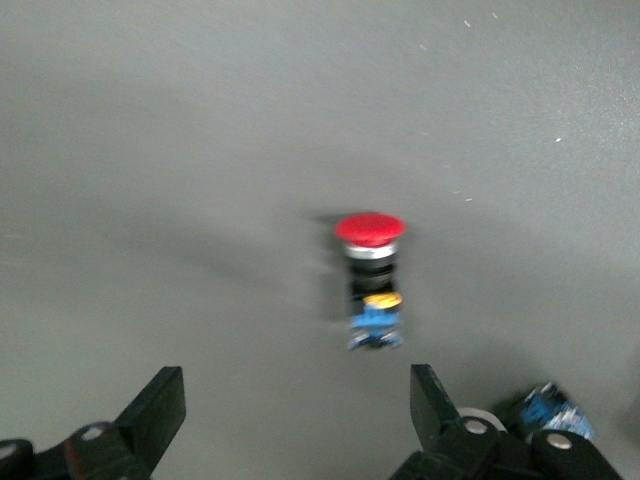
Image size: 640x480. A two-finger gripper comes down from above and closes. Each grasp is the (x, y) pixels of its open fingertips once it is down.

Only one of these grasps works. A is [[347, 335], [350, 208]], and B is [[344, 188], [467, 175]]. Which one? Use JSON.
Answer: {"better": "A", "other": "misses"}

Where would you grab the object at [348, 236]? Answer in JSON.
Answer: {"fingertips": [[332, 274], [410, 273]]}

